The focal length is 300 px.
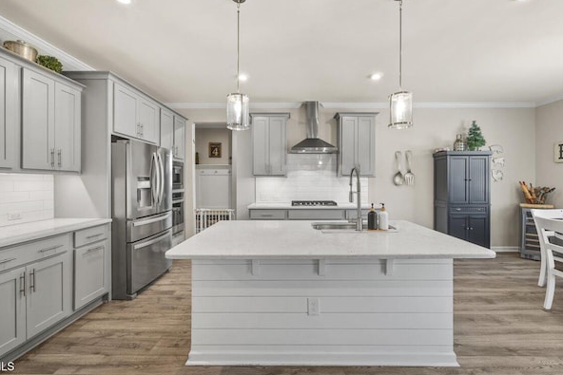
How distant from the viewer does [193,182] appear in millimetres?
5312

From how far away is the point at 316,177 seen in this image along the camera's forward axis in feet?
16.9

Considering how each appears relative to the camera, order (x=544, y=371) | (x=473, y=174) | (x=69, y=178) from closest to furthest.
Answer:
(x=544, y=371)
(x=69, y=178)
(x=473, y=174)

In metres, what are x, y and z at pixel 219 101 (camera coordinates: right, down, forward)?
(-1.07, -1.50, 5.10)

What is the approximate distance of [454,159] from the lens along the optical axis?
15.4ft

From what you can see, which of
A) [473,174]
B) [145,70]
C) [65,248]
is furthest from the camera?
[473,174]

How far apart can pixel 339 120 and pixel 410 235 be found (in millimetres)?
3099

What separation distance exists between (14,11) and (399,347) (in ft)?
12.8

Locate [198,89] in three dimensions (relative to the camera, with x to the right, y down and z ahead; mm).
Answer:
(-1245, -1472, 4435)

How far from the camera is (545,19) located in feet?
8.11

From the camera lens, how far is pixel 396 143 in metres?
5.20

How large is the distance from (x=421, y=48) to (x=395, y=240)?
2.19m

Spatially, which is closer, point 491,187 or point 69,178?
point 69,178

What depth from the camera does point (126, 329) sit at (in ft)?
8.45

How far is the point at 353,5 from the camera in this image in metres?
2.26

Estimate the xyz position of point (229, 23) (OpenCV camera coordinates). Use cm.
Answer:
(-45, -142, 254)

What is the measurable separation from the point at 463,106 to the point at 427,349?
460cm

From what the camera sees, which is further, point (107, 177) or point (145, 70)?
point (145, 70)

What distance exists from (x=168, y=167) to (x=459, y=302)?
12.4 ft

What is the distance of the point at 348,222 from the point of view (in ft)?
8.69

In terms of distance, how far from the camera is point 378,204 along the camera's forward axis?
4863mm

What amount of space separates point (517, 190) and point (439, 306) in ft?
14.7

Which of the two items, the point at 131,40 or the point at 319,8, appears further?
the point at 131,40
